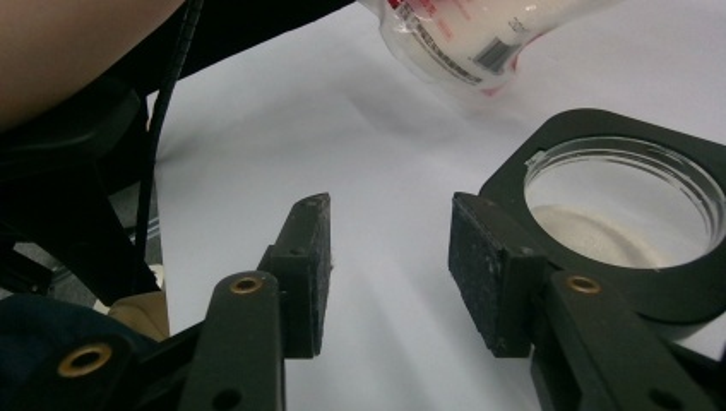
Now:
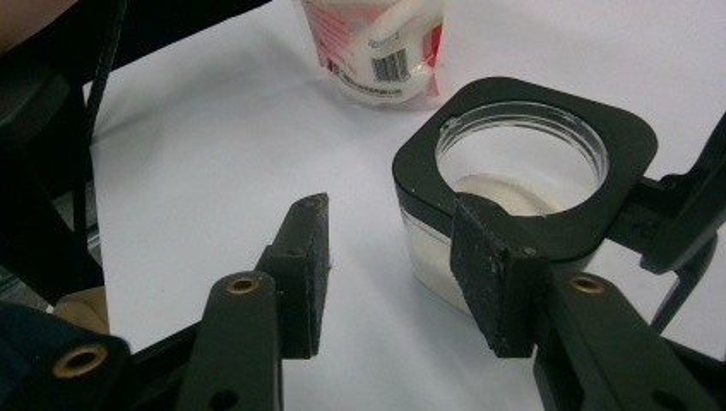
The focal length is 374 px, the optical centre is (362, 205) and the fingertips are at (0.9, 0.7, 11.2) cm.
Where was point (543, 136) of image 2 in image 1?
[639, 173]
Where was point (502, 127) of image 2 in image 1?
[591, 162]
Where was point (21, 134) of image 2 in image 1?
[98, 149]
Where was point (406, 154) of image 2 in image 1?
[491, 189]
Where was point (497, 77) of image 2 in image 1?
[589, 110]
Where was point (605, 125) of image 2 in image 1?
[718, 167]
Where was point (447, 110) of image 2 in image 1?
[534, 143]
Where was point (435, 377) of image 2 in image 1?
out of view
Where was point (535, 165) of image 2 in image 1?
[623, 202]
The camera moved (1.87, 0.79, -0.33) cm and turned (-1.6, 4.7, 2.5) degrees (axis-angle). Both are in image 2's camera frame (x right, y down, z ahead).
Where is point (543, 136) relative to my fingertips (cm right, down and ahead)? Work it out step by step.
In image 1: (639, 173)
Lens distortion: small
With the camera's turn undone = (639, 173) rotated by (1.6, -4.7, -2.5) degrees = (593, 154)
Shift in x = 593 - 543 = 50 px
Pixels from centre = 593 - 362 = 231 px
Depth = (focal length × move right - pixels from centre × move ahead) / shift = (374 × 1.87 - 231 × (-0.33)) / 50 = (699.38 - (-76.23)) / 50 = 775.61 / 50 = 15.5 cm
Right of the camera = (x - centre x) × depth / focal length = (543 - 362) × 15.5 / 374 = 7.5 cm
Down from the camera = (y - centre y) × depth / focal length = (136 - 205) × 15.5 / 374 = -2.9 cm
Offset = (right, down, depth) - fingertips = (7.5, -2.9, 15.5) - (0.9, 0.7, 11.2) = (6.6, -3.6, 4.3) cm
Would closing now pinch that exact spot? no
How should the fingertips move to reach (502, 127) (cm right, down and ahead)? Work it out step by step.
In image 1: (591, 162)
Lens distortion: small
With the camera's turn undone = (591, 162) rotated by (1.6, -4.7, -2.5) degrees = (549, 145)
Shift in x = 549 - 502 = 47 px
Pixels from centre = 549 - 362 = 187 px
Depth = (focal length × move right - pixels from centre × move ahead) / shift = (374 × 1.87 - 187 × (-0.33)) / 47 = (699.38 - (-61.71)) / 47 = 761.09 / 47 = 16.2 cm
Right of the camera = (x - centre x) × depth / focal length = (502 - 362) × 16.2 / 374 = 6.1 cm
Down from the camera = (y - centre y) × depth / focal length = (127 - 205) × 16.2 / 374 = -3.4 cm
Offset = (right, down, depth) - fingertips = (6.1, -3.4, 16.2) - (0.9, 0.7, 11.2) = (5.2, -4.1, 5.0) cm
Would closing now pinch that exact spot? no
